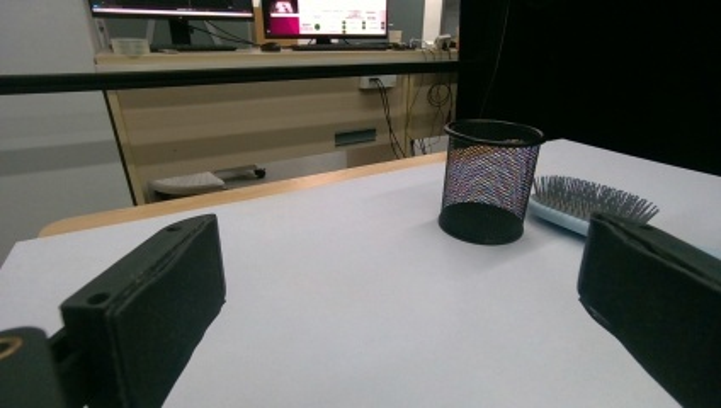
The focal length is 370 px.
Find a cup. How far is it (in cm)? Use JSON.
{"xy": [493, 147], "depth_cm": 30.0}
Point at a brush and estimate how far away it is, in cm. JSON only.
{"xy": [567, 198], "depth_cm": 38.1}
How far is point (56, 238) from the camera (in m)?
0.346
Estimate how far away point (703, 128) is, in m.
1.088
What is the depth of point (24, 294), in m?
0.271
